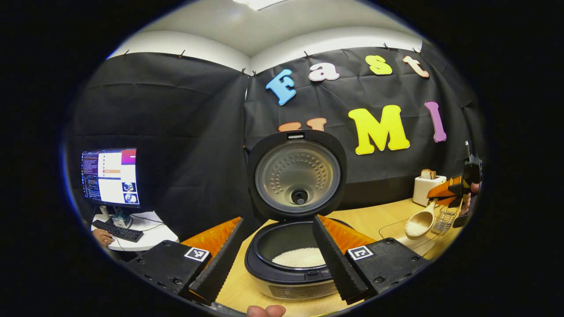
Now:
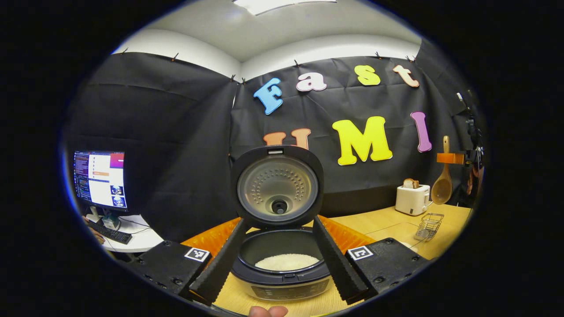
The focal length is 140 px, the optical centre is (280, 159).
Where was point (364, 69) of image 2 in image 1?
[375, 59]
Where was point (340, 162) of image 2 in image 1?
[357, 151]
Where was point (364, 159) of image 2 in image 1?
[381, 148]
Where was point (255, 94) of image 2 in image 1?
[267, 85]
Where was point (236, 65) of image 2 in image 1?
[245, 59]
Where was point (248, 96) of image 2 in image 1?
[260, 88]
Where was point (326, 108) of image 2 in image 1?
[341, 97]
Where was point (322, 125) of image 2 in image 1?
[337, 114]
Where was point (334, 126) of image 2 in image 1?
[350, 114]
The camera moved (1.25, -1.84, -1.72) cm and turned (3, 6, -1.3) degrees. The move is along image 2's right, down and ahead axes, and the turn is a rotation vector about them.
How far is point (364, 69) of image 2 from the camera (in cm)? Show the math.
In image 1: (375, 59)
Lens distortion: too large to triangulate
Estimated depth ≈ 65.1 cm
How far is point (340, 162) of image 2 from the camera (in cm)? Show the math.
In image 1: (357, 151)
Lens distortion: too large to triangulate
Estimated depth ≈ 72.9 cm
